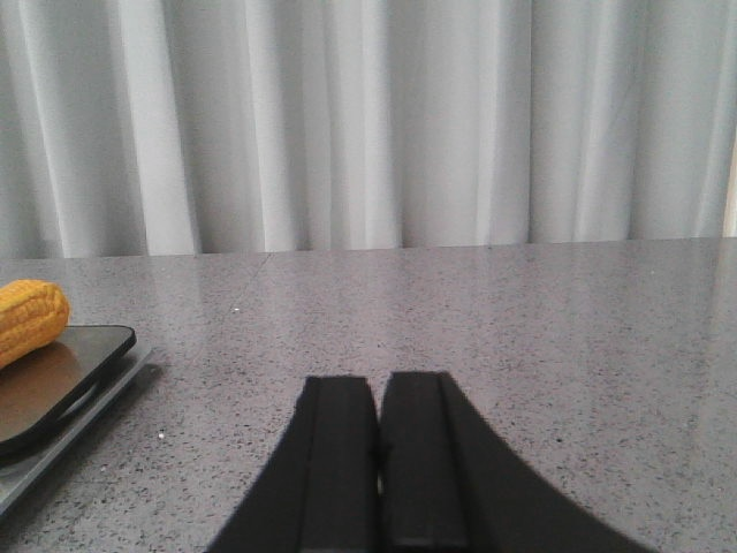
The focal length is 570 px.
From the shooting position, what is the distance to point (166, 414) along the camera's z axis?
358mm

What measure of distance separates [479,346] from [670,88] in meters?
0.437

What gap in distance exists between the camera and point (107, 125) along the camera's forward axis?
709 mm

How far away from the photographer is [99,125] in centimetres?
70.7

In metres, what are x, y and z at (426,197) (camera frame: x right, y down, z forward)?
(0.078, -0.083, 0.717)

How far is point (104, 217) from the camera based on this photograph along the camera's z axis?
73.7cm

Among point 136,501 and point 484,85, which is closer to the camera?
point 136,501

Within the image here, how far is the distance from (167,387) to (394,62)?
449 millimetres

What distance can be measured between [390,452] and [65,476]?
0.283 metres

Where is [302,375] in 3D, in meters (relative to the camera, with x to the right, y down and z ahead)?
(-0.045, 0.079, 0.403)

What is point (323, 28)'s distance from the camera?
660 millimetres

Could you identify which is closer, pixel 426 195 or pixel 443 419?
pixel 443 419

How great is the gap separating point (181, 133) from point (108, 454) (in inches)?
17.96

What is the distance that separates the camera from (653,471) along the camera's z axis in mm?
297

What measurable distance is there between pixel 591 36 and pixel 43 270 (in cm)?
67.7

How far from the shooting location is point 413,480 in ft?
0.260

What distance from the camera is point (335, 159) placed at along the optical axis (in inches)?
27.69

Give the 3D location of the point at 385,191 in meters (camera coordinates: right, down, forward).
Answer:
(0.025, -0.088, 0.699)

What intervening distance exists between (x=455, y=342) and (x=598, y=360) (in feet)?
0.337

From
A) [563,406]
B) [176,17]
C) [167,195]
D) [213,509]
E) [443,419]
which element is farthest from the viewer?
[167,195]

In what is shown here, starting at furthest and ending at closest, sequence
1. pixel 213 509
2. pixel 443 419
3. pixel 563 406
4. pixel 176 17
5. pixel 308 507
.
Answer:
pixel 176 17
pixel 563 406
pixel 213 509
pixel 443 419
pixel 308 507

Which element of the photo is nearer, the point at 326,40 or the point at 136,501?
the point at 136,501

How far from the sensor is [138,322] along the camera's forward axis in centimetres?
50.4
